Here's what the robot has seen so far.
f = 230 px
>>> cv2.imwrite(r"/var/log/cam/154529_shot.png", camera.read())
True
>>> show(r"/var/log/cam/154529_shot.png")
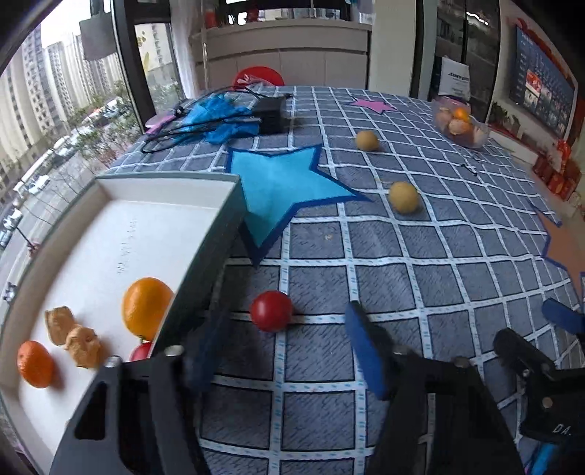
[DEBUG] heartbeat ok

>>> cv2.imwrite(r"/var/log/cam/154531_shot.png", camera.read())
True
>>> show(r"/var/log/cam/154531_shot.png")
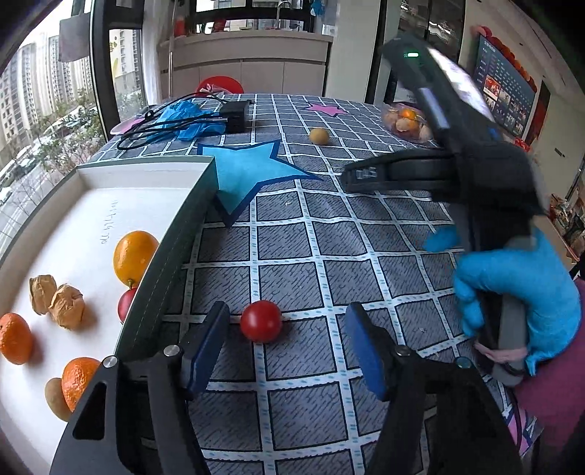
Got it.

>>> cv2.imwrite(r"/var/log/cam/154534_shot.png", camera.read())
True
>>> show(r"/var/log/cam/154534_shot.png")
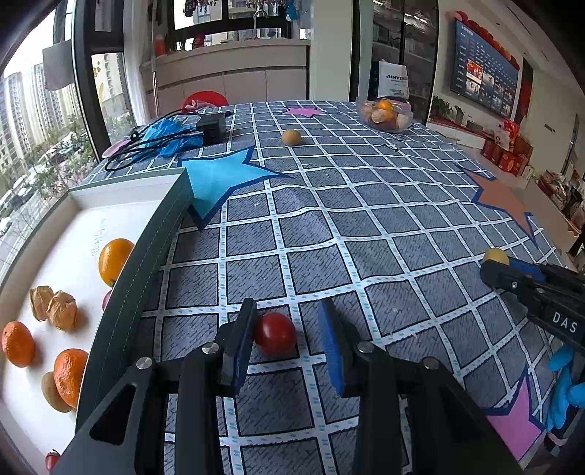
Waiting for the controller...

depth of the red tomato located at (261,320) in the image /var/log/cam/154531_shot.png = 4 inches
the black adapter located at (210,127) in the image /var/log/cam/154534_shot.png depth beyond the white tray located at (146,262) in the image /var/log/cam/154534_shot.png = 6 inches
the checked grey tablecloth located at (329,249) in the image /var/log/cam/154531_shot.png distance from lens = 6 inches
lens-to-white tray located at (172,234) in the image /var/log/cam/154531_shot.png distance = 5 inches
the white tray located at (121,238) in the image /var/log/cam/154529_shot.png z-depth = 6 inches
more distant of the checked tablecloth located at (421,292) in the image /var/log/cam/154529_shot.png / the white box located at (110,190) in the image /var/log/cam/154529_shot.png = The white box
